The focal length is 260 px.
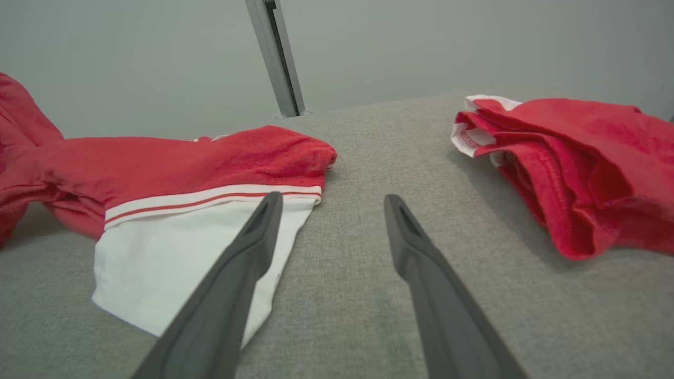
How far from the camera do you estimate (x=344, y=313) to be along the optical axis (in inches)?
5.49

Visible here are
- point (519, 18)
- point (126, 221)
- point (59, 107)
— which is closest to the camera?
point (126, 221)

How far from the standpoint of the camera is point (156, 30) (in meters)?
0.530

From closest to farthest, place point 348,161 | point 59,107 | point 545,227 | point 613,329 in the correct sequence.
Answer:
1. point 613,329
2. point 545,227
3. point 348,161
4. point 59,107

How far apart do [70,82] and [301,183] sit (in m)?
0.780

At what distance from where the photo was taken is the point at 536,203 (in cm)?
16.5

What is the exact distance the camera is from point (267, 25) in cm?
53.4

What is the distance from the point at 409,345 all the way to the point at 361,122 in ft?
0.790

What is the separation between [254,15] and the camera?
1.696ft

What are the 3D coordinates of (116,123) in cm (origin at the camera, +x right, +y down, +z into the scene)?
(-58.5, -17.6, 66.5)

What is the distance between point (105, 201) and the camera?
191 millimetres

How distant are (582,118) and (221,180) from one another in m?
0.284

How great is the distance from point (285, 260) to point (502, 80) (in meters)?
0.666

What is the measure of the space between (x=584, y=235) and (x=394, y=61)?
53.7 cm

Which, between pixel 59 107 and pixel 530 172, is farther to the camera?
pixel 59 107

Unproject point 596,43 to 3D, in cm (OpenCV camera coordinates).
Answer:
(56.9, -32.0, 53.2)

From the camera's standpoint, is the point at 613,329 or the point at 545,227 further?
the point at 545,227

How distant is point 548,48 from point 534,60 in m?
0.032

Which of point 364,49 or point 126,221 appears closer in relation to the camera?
point 126,221

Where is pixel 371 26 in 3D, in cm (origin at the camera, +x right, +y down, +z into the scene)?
(7.1, -33.8, 52.8)

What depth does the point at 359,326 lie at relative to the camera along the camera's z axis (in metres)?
0.134

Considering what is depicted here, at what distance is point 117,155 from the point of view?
20.8 centimetres

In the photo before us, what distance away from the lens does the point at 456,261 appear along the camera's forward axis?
15.3cm
